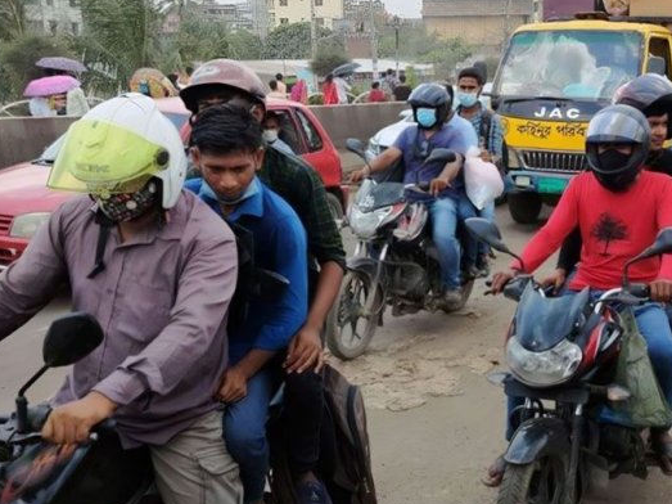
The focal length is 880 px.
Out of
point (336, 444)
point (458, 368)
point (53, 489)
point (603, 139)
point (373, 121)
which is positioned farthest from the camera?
point (373, 121)

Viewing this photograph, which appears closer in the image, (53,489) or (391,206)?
(53,489)

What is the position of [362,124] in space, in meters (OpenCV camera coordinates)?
(0.48, -2.25, 15.56)

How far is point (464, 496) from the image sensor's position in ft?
12.9

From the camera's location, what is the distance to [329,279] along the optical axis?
304 centimetres

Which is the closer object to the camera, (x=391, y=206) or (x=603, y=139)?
(x=603, y=139)

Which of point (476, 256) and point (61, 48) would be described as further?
point (61, 48)

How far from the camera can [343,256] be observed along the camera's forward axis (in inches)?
124

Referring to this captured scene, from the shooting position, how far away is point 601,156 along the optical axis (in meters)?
3.62

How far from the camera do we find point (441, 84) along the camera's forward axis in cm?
650

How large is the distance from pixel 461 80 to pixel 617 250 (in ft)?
19.5

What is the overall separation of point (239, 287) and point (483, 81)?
7.60 m

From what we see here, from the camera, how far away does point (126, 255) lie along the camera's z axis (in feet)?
7.34

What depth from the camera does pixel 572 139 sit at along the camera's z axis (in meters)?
9.72

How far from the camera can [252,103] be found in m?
3.07

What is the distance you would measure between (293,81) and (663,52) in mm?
13655

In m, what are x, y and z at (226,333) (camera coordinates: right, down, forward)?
(-0.31, 0.23, 2.52)

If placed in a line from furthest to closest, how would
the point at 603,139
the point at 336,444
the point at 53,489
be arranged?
the point at 603,139, the point at 336,444, the point at 53,489

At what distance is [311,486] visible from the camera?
280 centimetres

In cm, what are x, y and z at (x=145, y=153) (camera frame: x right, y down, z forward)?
(-46, -24, 213)

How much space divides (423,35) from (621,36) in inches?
2799

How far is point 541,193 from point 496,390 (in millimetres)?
5355

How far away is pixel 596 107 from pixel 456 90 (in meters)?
1.62
